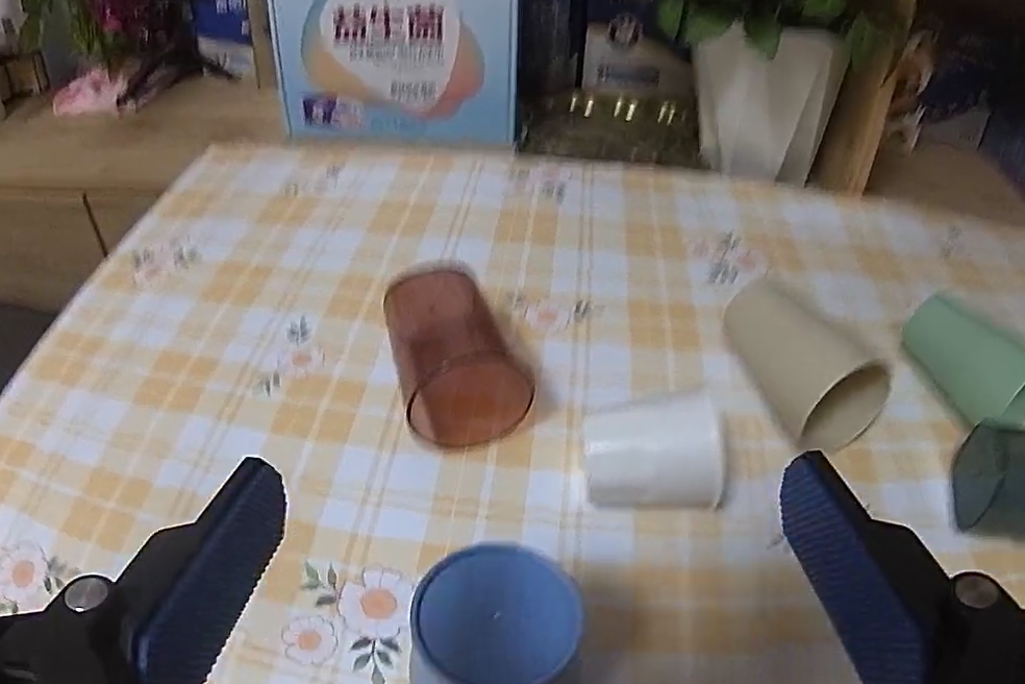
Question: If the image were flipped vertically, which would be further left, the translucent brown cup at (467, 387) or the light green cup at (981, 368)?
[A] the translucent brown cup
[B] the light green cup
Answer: A

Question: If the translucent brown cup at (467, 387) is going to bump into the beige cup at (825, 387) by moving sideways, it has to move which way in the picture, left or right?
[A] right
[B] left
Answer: A

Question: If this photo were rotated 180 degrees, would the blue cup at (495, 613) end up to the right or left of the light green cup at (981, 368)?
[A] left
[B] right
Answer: B

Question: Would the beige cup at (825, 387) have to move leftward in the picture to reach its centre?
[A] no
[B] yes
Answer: B

